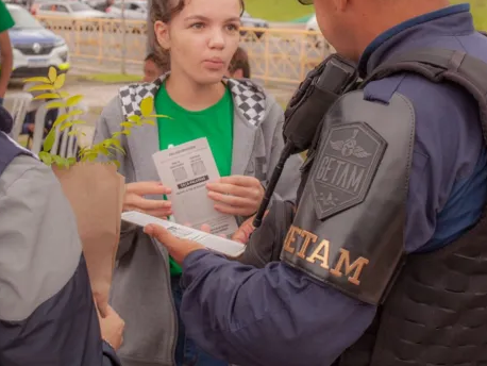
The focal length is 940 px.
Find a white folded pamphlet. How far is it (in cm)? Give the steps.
Pixel: (187, 233)
Opposite edges: (122, 213), (242, 251)
Size in pixels = sqrt((242 - 122)**2 + (251 - 213)**2) = 126 px
True size ~ 18.8 cm
Distance = focal length * true size / size in pixels = 940 * 18.8 / 126 = 140.3 cm
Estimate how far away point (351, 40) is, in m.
1.292
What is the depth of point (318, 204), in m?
1.163
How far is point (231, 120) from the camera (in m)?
1.724
